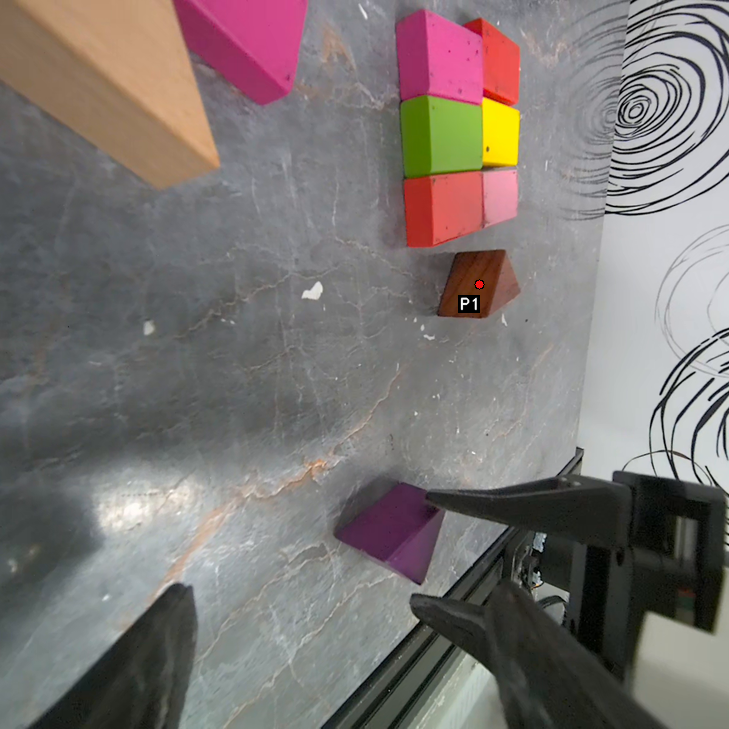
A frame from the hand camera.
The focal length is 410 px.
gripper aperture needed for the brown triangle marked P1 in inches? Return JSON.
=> {"result_in": 1.7}
